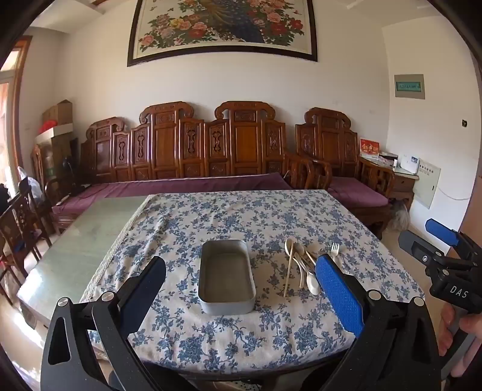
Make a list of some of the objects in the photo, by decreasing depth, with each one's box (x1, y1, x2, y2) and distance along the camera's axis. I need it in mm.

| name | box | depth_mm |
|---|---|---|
| carved wooden sofa | [296, 107, 395, 238] | 1535 |
| carved wooden sofa | [45, 101, 315, 229] | 1485 |
| silver spoon | [285, 238, 305, 288] | 536 |
| silver fork | [330, 242, 344, 272] | 526 |
| gray metal box | [198, 240, 256, 316] | 429 |
| silver spoon | [295, 253, 321, 295] | 402 |
| floral tablecloth | [83, 190, 422, 374] | 316 |

